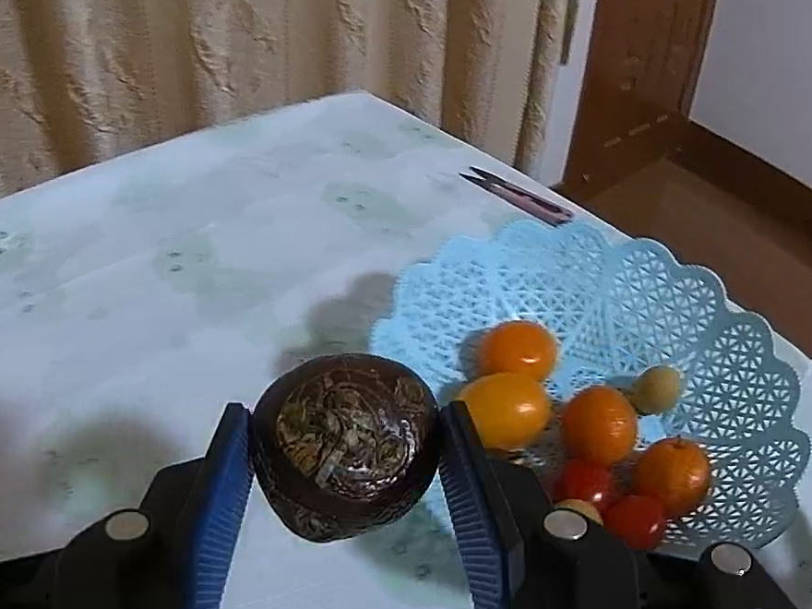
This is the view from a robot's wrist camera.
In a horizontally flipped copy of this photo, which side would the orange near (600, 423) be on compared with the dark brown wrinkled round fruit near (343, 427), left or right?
left
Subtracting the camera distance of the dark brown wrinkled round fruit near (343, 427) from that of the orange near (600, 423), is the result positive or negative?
positive
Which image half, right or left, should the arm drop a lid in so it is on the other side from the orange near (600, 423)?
left
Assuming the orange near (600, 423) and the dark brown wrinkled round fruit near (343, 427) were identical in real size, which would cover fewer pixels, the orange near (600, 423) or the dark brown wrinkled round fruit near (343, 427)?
the orange
